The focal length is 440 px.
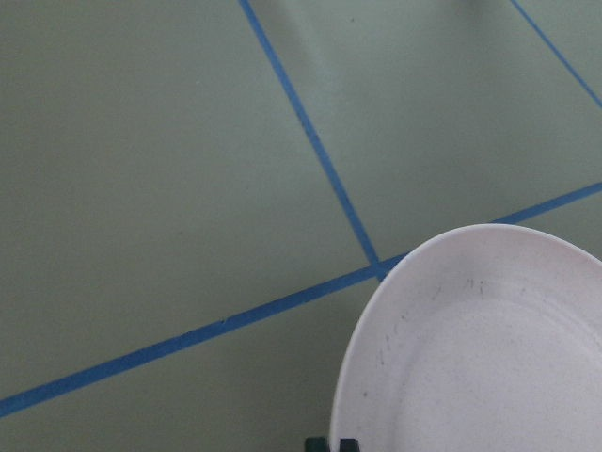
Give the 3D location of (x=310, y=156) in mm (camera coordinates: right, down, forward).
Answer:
(9, -67, 409)

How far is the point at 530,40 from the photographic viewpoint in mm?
591

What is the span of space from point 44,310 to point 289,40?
355 millimetres

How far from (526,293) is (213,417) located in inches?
8.21

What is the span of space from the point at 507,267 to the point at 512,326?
0.106 feet

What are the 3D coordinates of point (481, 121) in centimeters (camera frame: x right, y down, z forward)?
(20.1, -11.9, 48.9)

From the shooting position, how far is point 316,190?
39.3cm

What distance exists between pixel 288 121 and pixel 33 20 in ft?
0.84

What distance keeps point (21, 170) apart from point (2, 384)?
0.520 feet

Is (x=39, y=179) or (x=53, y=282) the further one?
(x=39, y=179)

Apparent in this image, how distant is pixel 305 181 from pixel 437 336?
0.20m

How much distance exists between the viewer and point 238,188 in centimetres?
37.4

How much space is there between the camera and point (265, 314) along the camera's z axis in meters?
0.33

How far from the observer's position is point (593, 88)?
0.57 meters

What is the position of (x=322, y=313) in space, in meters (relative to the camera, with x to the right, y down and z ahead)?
(0.016, 0.066, 0.340)

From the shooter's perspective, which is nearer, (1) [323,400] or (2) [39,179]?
(1) [323,400]

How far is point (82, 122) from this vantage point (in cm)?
36.8

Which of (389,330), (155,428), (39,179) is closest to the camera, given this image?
(389,330)

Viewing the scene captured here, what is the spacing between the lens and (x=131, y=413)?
0.28 meters

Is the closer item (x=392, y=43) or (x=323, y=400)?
(x=323, y=400)

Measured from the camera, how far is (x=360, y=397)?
0.636 ft

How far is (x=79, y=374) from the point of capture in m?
0.28

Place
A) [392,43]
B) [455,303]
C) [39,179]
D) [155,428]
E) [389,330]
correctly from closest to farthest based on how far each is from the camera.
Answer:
1. [389,330]
2. [455,303]
3. [155,428]
4. [39,179]
5. [392,43]
